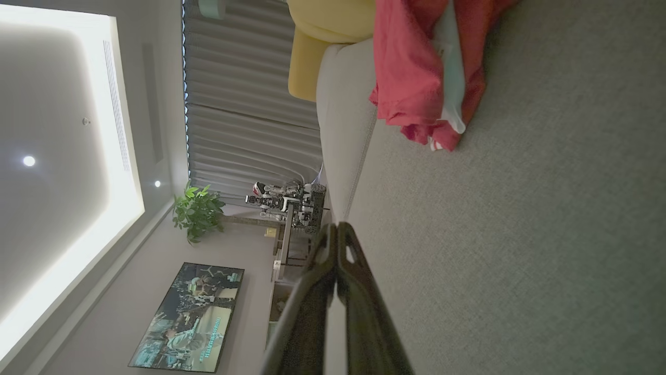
estimated 3D distance, the spot at pixel (184, 46) to the spot at pixel (216, 144):
1.32 m
estimated 3D distance, the spot at pixel (606, 260) to the spot at pixel (87, 44):
3.29 m
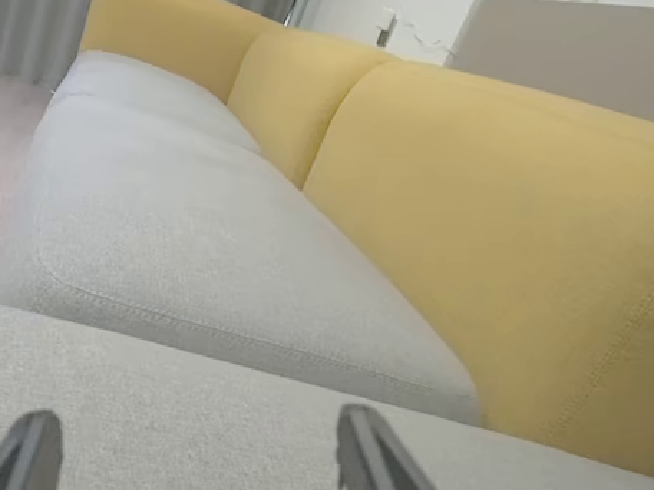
estimated 3D distance, the spot at pixel (185, 6) to the spot at pixel (144, 26):
0.17 m
estimated 3D distance, the spot at pixel (524, 26) to the spot at pixel (138, 434):
1.59 m
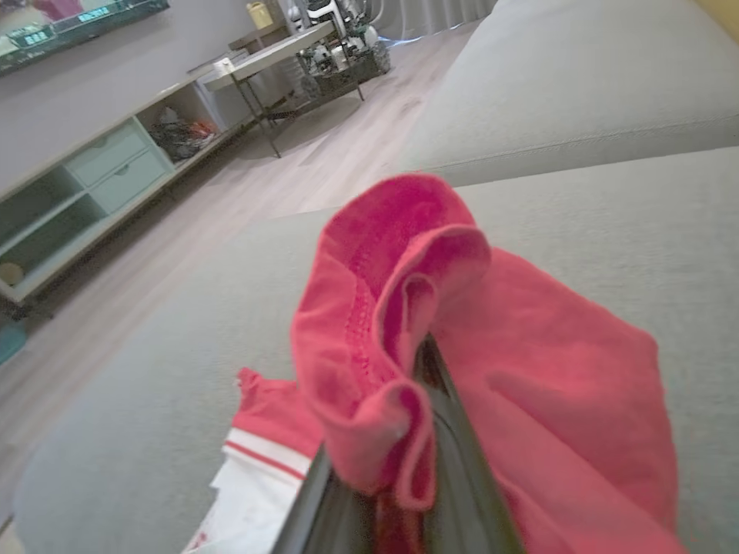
estimated 3D distance, the spot at pixel (285, 145) to the spot at pixel (555, 178):
2.20 m
estimated 3D distance, the spot at pixel (629, 33) to the spot at pixel (262, 55):
1.89 m
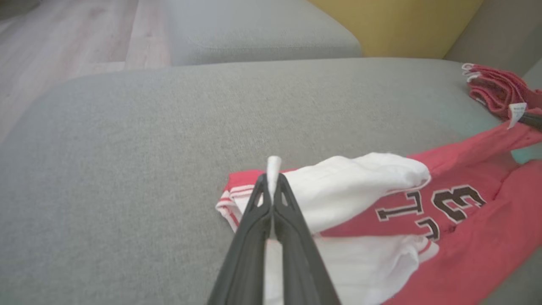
estimated 3D distance, the spot at pixel (52, 21) to the spot at pixel (410, 178):
2.05 m
estimated 3D distance, the spot at pixel (145, 114) to the spot at pixel (211, 206):
0.16 m
